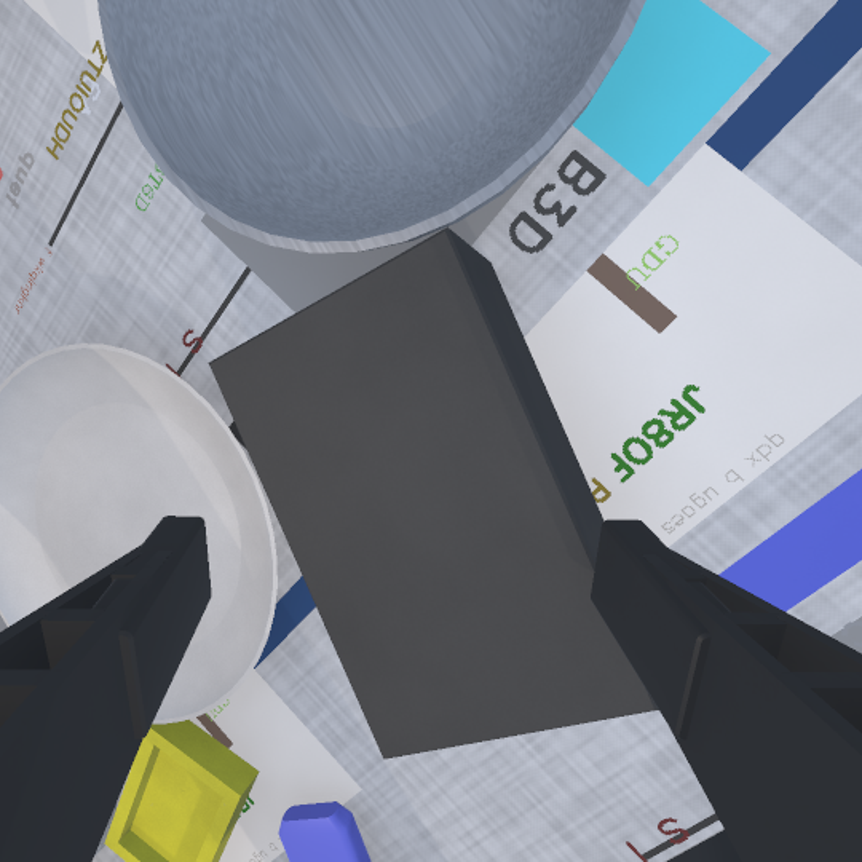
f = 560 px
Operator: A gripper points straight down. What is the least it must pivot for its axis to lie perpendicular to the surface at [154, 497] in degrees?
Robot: 0 degrees.
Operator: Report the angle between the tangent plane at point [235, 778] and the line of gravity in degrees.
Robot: 1 degree.
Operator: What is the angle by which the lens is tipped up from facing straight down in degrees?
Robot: 17 degrees.
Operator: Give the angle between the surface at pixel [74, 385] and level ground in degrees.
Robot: 27 degrees.
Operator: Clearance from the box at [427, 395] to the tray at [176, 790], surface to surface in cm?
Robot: 12 cm.
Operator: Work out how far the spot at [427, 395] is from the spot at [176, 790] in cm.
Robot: 25 cm.
